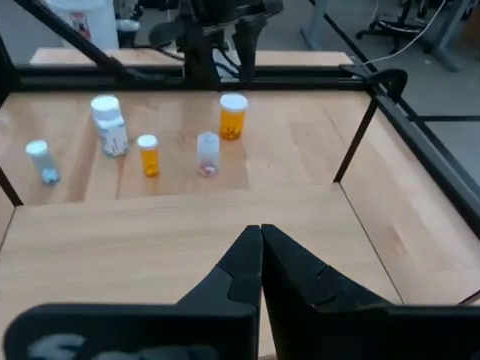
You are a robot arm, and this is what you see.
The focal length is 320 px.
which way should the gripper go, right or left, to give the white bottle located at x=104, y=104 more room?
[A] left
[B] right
[B]
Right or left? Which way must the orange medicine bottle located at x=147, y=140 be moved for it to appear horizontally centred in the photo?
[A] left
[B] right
[B]
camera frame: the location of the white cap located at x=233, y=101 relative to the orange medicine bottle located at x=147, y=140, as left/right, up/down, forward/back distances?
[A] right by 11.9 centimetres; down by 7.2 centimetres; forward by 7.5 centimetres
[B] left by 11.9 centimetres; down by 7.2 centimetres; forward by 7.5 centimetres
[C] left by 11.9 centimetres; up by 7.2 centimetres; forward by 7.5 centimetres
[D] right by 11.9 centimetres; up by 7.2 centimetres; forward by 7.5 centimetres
[D]
